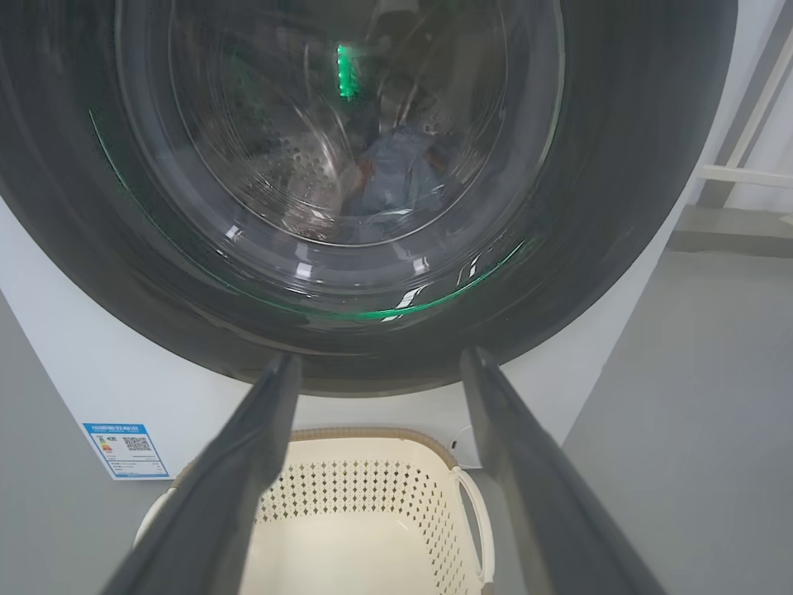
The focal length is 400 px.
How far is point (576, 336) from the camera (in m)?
0.407
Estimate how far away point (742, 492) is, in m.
0.540
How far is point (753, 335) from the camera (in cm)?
88.3
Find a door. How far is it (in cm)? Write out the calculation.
Position in the image: (609, 207)
Edges: (3, 197), (677, 197)
Size in the image = 677 − 3 = 674 px
True size ≈ 43.4 cm
Depth = focal length × true size / size in the image = 400 × 43.4 / 674 = 25.8 cm
